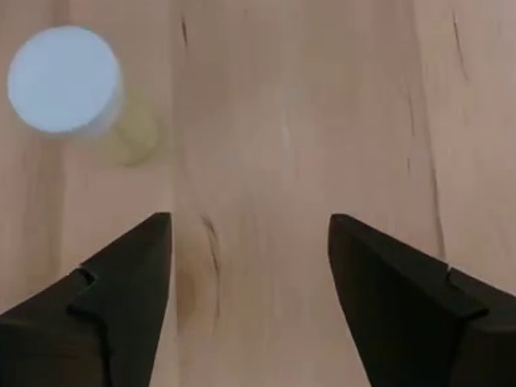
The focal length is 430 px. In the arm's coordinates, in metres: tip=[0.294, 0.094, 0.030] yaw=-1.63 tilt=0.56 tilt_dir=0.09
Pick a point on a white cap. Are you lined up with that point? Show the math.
White cap: pixel (65, 84)
Going straight down, the gripper lands at: (257, 231)
Offset right in the picture ~ -0.045 m
Offset up in the picture ~ 0.032 m
Picture right, in the arm's axes = (cos(yaw), sin(yaw)) = (cos(-1.63), sin(-1.63)) = (-0.059, -0.998)
Picture up, in the arm's axes = (-sin(yaw), cos(yaw)) = (0.998, -0.059)
Move = offset right * picture right + offset up * picture up = -0.045 * (-0.059, -0.998) + 0.032 * (0.998, -0.059) = (0.035, 0.043) m
New position = tip + move = (0.294, 0.094) + (0.035, 0.043) = (0.329, 0.137) m
Distance to move = sqrt(0.035**2 + 0.043**2) = 0.055 m
Lined up (within 0.02 m)? 0.055 >= 0.02, so no
